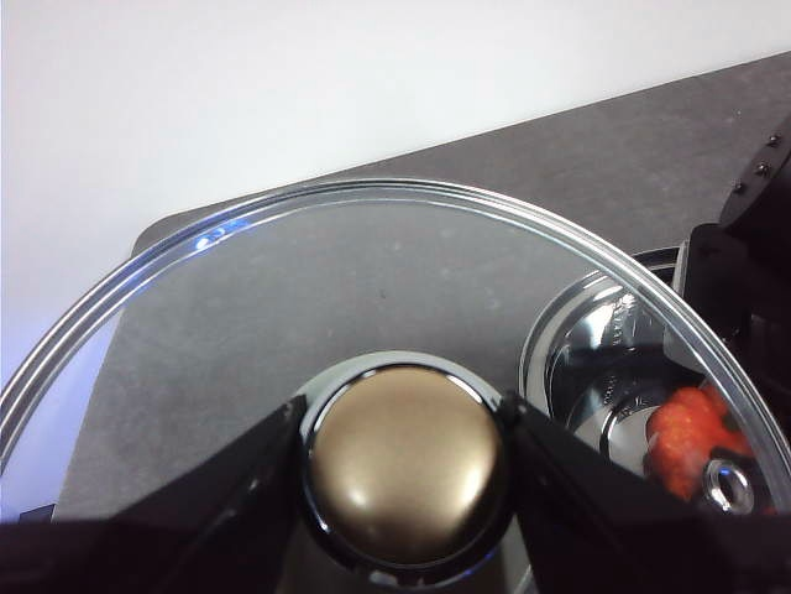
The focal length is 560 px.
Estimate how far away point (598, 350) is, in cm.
37.9
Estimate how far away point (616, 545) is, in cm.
7.3
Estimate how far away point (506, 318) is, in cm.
58.4
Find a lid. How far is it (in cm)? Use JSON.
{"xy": [204, 333], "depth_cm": 66.7}
